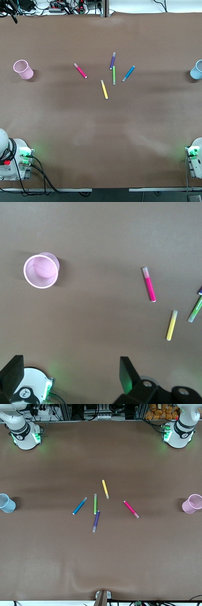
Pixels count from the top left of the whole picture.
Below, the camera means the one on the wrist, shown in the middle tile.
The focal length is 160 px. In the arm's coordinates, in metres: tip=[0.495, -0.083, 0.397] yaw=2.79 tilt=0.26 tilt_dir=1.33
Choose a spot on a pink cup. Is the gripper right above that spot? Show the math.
Pink cup: at (41, 271)
Where the gripper would land: (74, 282)
Gap right in the picture: about -0.105 m
Gap up in the picture: about 0.045 m
Picture right, in the arm's axes = (cos(yaw), sin(yaw)) = (cos(2.79), sin(2.79)) = (-0.939, 0.344)
Picture up, in the arm's axes = (-sin(yaw), cos(yaw)) = (-0.344, -0.939)
Move = gap right * picture right + gap up * picture up = -0.105 * (-0.939, 0.344) + 0.045 * (-0.344, -0.939) = (0.083, -0.078) m
New position = tip + move = (0.495, -0.083) + (0.083, -0.078) = (0.578, -0.161) m
Distance to move = sqrt(0.083^2 + (-0.078)^2) = 0.114 m
Lined up (within 0.02 m)? 0.114 >= 0.02, so no
